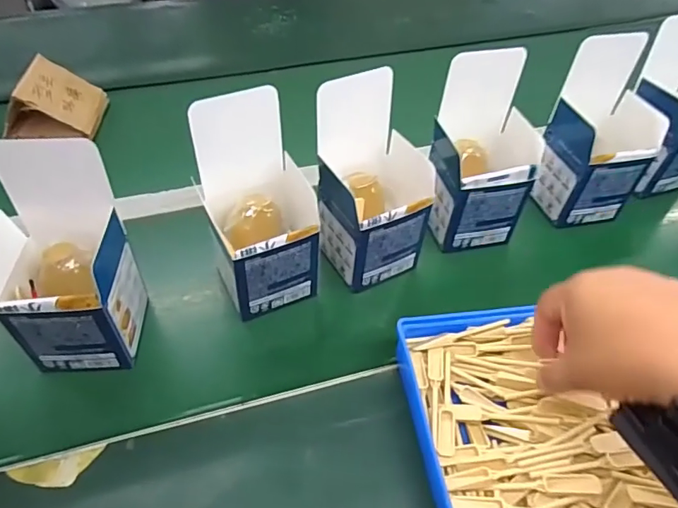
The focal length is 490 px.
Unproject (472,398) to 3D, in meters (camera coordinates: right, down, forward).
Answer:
(0.107, 0.116, 0.398)

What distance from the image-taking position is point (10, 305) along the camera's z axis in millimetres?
351

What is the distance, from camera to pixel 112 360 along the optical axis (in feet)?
1.366

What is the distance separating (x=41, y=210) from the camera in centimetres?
38.4

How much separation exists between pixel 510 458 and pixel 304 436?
0.509ft

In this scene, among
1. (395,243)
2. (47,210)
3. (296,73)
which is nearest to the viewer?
(47,210)

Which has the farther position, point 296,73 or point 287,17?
point 287,17

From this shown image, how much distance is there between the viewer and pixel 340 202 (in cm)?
44.2

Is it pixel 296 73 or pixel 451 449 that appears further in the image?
pixel 296 73

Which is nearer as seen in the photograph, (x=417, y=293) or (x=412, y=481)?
(x=412, y=481)

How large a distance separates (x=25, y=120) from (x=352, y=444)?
58.1cm

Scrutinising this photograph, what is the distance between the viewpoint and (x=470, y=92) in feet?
1.597

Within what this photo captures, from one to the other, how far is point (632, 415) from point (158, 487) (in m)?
0.326

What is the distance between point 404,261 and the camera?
0.503 metres

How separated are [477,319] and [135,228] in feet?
1.066

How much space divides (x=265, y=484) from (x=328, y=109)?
313mm

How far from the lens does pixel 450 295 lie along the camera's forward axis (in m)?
0.550

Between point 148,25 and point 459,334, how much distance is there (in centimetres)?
83.2

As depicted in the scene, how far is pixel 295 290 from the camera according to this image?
1.531ft

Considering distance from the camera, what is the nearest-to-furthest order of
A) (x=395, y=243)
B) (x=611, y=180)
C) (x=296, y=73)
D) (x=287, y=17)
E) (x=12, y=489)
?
1. (x=12, y=489)
2. (x=395, y=243)
3. (x=611, y=180)
4. (x=296, y=73)
5. (x=287, y=17)

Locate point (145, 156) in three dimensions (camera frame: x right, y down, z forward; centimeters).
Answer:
(-30.9, -15.6, 76.1)

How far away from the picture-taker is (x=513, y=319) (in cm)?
43.3

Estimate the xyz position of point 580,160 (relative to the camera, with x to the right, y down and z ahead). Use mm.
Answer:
(248, -96, 518)
